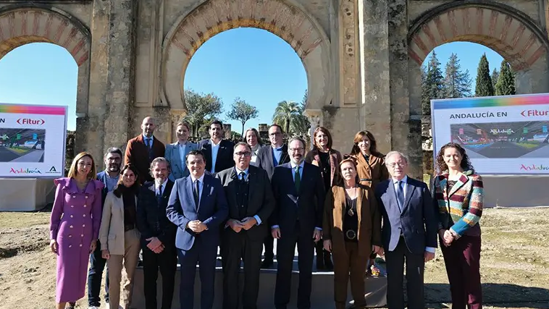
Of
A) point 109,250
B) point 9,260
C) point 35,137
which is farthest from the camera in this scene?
point 35,137

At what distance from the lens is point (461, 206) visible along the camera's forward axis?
2947 mm

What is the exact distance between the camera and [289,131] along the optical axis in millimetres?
39988

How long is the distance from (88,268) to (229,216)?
1.60 metres

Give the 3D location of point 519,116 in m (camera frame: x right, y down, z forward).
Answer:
(6.34, -0.98, 9.00)

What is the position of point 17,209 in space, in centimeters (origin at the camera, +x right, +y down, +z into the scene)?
(-678, 145, 815)

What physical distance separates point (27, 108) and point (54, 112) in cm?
73

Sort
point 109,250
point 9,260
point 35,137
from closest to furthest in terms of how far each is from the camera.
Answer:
point 109,250, point 9,260, point 35,137

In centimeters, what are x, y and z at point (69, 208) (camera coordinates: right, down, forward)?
(-179, 47, 273)

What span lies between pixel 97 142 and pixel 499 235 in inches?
379

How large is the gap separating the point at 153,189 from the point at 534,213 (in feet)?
28.7

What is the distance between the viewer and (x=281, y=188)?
322 centimetres

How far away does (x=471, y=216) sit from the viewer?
2857 millimetres

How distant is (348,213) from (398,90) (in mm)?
7147

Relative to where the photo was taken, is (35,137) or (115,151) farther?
(35,137)

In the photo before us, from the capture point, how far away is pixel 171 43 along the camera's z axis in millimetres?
8930

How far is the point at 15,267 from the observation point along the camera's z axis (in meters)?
4.45

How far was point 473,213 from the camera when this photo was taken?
2.87 m

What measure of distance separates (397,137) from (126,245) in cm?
792

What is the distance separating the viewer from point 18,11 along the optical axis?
9022 mm

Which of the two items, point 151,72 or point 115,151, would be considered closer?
point 115,151

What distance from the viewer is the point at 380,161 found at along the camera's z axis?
3863 millimetres

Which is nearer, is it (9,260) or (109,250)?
(109,250)
